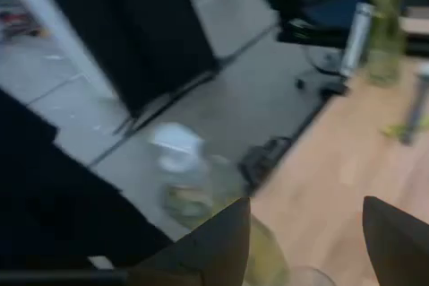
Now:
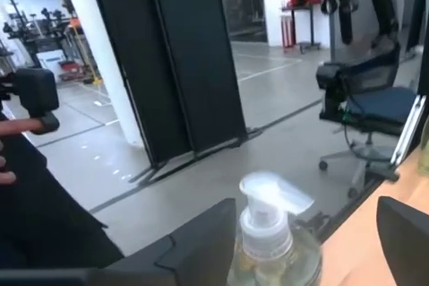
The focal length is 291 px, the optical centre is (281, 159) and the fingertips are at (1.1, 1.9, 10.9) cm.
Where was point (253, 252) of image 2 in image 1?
[180, 184]
